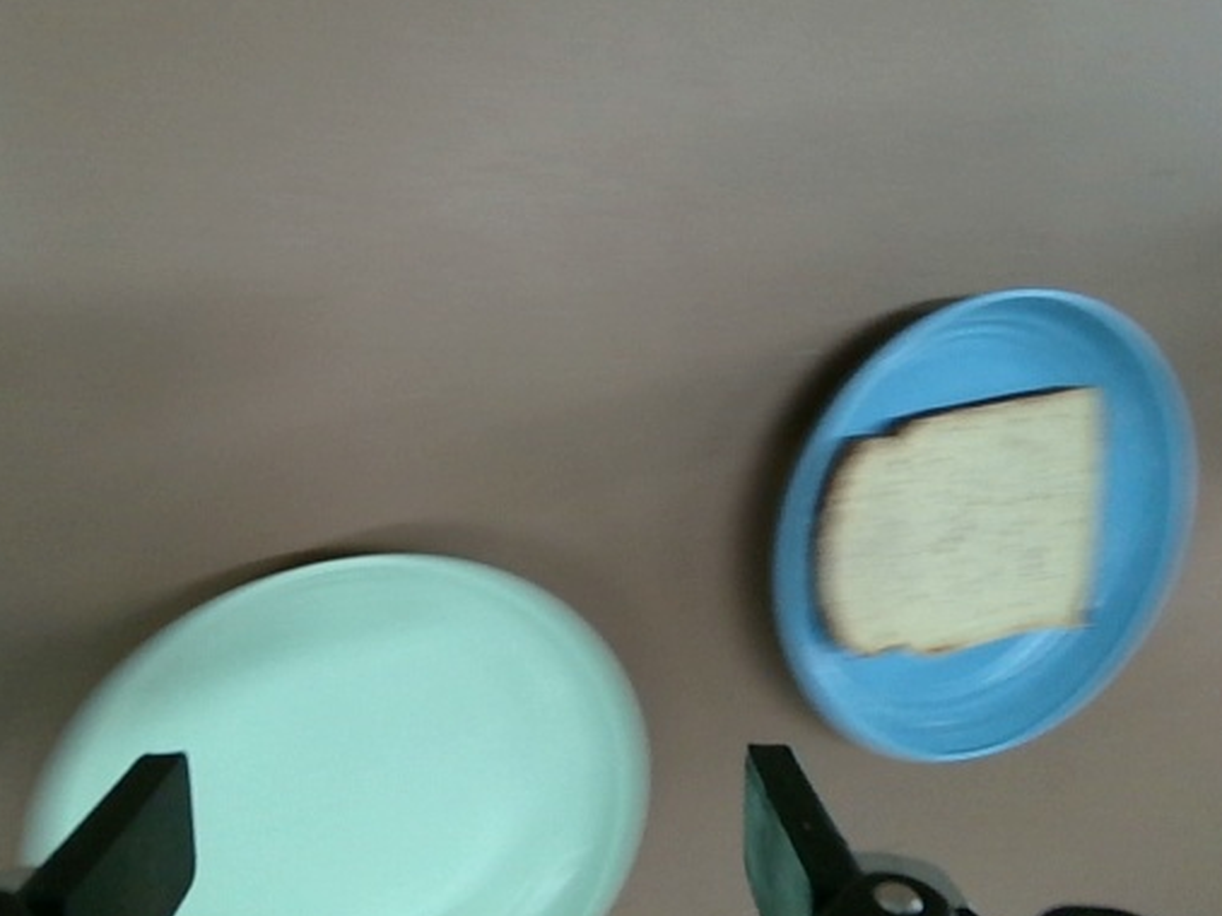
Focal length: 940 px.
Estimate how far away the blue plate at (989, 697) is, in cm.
37.7
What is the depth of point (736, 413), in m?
0.36
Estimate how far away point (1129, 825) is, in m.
0.47
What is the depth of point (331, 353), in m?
0.31
